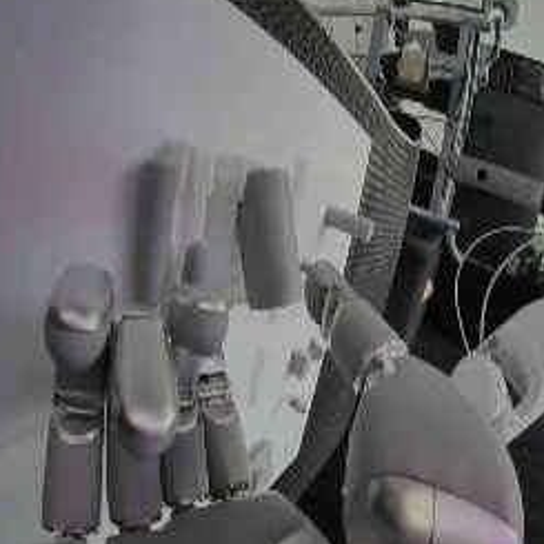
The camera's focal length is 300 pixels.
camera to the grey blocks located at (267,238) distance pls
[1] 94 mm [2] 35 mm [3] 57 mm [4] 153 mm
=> 4
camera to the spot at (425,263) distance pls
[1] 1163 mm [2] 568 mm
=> 1
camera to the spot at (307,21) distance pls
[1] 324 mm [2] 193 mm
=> 2
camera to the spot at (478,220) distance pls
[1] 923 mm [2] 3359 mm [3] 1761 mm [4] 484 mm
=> 1
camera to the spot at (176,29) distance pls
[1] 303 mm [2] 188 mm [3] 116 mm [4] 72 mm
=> 3
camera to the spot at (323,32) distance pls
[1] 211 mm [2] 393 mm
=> 1
